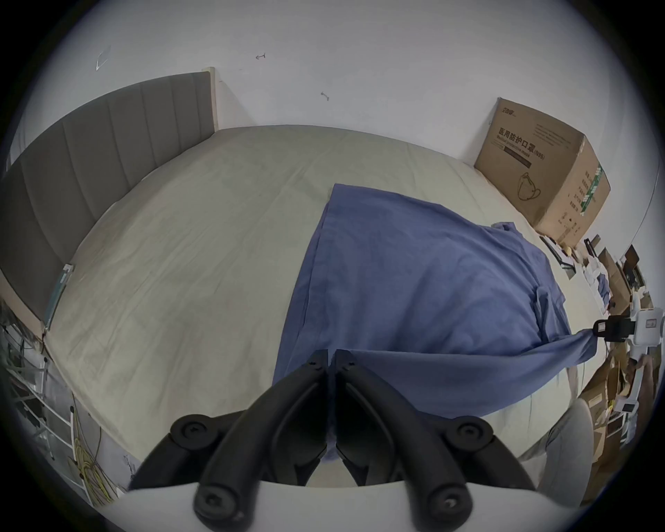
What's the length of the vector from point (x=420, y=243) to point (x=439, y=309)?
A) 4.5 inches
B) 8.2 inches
A

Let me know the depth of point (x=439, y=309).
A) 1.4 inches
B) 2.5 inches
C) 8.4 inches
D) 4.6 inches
C

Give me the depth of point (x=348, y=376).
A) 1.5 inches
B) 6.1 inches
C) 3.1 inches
C

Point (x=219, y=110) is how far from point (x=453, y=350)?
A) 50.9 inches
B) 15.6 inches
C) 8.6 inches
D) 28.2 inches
A

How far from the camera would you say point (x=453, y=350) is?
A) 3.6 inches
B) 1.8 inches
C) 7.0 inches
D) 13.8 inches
C

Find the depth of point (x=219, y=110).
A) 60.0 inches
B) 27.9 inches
B

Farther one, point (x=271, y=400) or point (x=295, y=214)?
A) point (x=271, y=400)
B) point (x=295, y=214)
B

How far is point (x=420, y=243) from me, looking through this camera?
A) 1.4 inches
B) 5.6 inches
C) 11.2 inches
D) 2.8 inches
C

